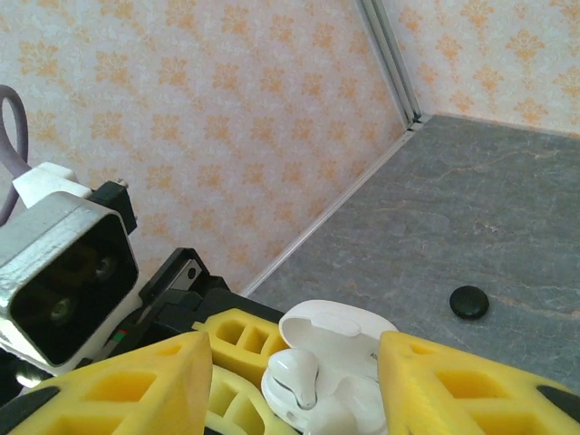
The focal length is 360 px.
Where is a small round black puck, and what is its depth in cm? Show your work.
Pixel: (468, 301)
Endpoints: (469, 285), (469, 319)
Size in pixels = 319 − 285 = 34 px
Actual size ≈ 4.7 cm
Depth = focal length × actual size / size in pixels = 360 × 4.7 / 34 = 49.8 cm
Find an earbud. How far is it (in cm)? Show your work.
Pixel: (293, 367)
Endpoints: (274, 379), (315, 379)
Size in pixels = 315 − 274 = 41 px
Actual size ≈ 1.4 cm
Depth = focal length × actual size / size in pixels = 360 × 1.4 / 41 = 12.3 cm
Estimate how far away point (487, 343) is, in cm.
45.7
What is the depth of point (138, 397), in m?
0.071
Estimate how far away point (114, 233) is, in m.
0.116
